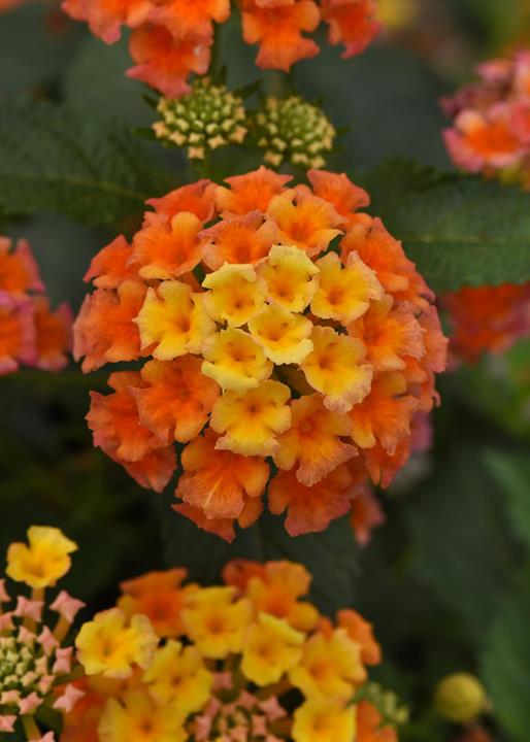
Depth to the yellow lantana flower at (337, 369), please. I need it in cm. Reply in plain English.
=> The range from the camera to the yellow lantana flower at (337, 369) is 14.2 centimeters.
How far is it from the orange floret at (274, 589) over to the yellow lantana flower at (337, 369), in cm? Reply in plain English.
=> The Euclidean distance from the orange floret at (274, 589) to the yellow lantana flower at (337, 369) measures 3.0 centimeters.
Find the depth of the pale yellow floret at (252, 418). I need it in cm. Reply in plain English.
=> The range from the camera to the pale yellow floret at (252, 418) is 14.0 centimeters.
